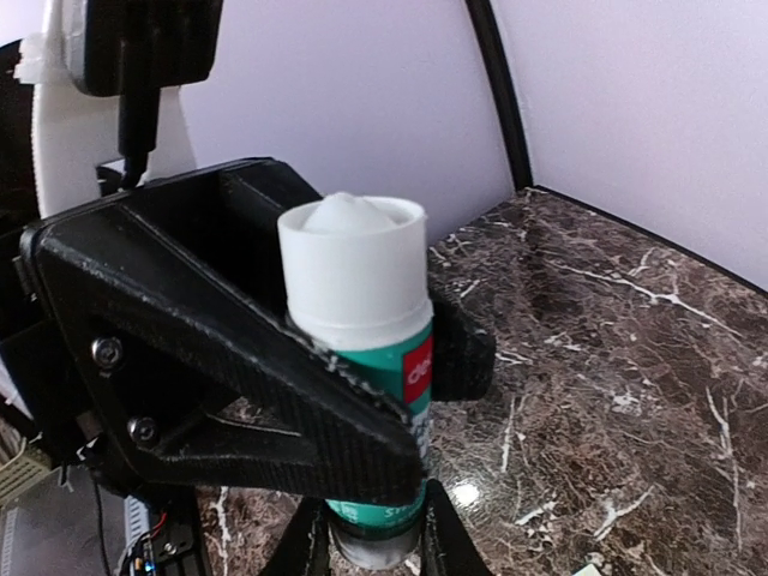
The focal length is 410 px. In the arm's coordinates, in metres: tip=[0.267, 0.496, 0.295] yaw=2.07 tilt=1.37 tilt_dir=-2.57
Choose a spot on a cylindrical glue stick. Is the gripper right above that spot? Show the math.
Cylindrical glue stick: at (353, 251)
Where the gripper would land: (374, 497)
Offset right in the picture ≈ 0.019 m (as if seen from straight overhead; perspective puts the point's pixel left of the landing spot)
Offset up in the picture ≈ 0.004 m
Picture right, in the arm's axes = (cos(yaw), sin(yaw)) = (cos(2.07), sin(2.07)) = (-0.479, 0.878)
Picture up, in the arm's axes = (-sin(yaw), cos(yaw)) = (-0.878, -0.479)
Move = offset right * picture right + offset up * picture up = 0.019 * (-0.479, 0.878) + 0.004 * (-0.878, -0.479) = (-0.013, 0.015) m
Target = tip + move = (0.267, 0.496) + (-0.013, 0.015) = (0.254, 0.511) m
Distance to move = sqrt((-0.013)^2 + 0.015^2) = 0.01985 m
Lined up (within 0.02 m)? 0.01985 < 0.02, so yes
